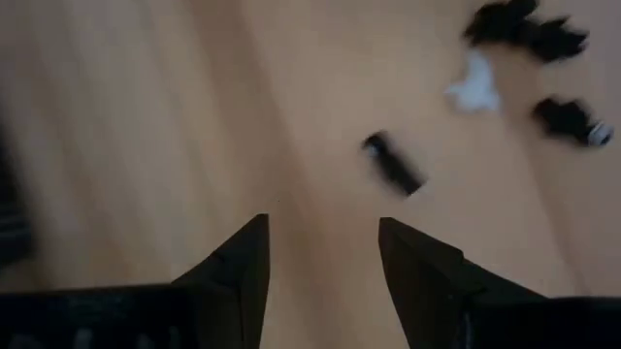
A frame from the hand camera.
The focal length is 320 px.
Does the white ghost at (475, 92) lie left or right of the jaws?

Right.

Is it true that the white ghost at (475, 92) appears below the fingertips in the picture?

No.

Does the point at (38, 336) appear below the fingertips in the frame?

Yes.

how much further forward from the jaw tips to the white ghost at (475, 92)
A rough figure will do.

7 centimeters.

